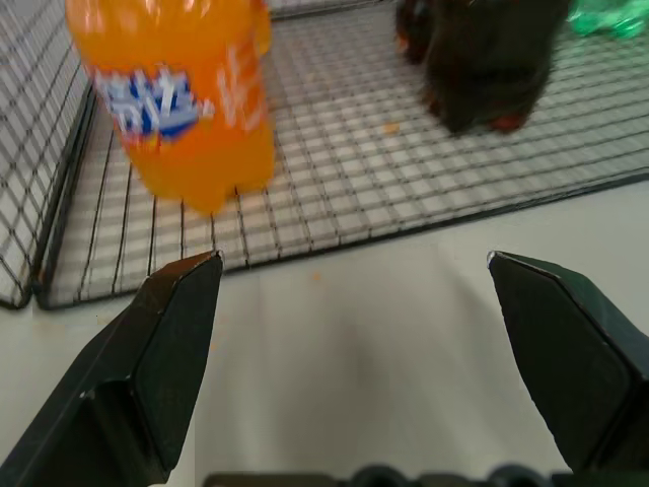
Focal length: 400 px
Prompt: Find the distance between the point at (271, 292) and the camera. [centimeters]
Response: It's roughly 15.9 cm from the lens.

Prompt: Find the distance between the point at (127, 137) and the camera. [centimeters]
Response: It's roughly 16.3 cm from the lens.

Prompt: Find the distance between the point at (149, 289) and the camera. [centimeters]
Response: It's roughly 7.7 cm from the lens.

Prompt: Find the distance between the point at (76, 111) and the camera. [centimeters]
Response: It's roughly 25.7 cm from the lens.

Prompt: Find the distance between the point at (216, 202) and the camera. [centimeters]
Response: It's roughly 18.7 cm from the lens.

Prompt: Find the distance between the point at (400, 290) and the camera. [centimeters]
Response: It's roughly 15.9 cm from the lens.

